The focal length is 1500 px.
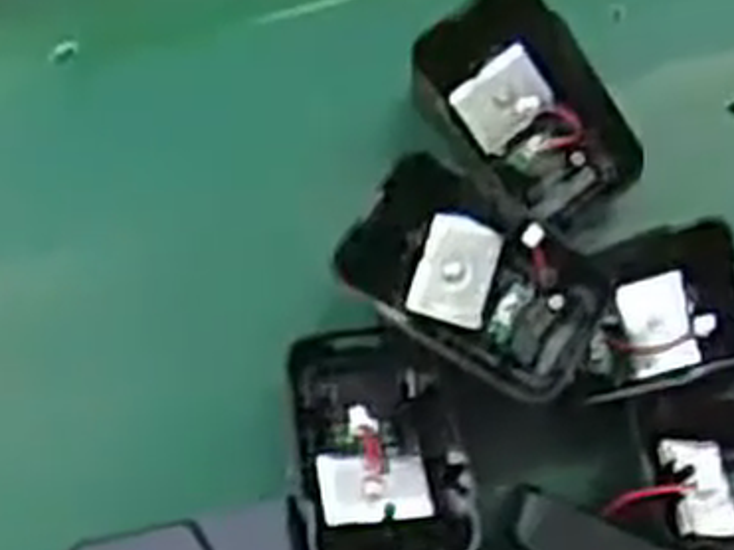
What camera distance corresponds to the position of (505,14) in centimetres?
41.5

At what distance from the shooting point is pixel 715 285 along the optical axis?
0.40 meters

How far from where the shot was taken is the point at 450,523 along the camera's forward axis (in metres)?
0.39

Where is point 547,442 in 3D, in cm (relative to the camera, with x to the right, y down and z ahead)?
(5.0, 4.6, 41.1)

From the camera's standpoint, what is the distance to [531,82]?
0.43 m

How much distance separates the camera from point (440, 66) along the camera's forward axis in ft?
1.36

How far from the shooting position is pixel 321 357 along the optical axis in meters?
0.41

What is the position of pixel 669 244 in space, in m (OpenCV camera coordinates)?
(0.083, -0.008, 0.408)

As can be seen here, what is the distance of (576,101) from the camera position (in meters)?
0.43

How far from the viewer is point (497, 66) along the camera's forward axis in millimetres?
431

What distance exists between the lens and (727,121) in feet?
1.48
